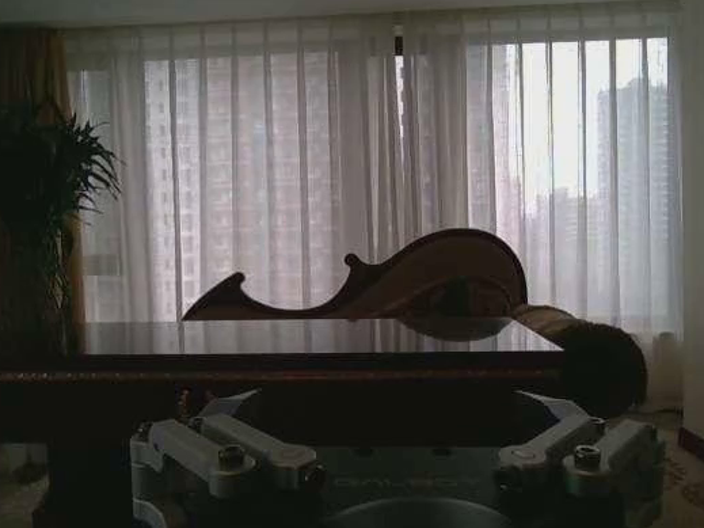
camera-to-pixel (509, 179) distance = 3.00 meters
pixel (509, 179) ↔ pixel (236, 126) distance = 1.59 meters
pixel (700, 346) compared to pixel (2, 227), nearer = pixel (700, 346)
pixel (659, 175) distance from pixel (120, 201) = 3.11 meters
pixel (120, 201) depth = 3.18 meters
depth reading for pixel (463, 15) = 3.01 meters
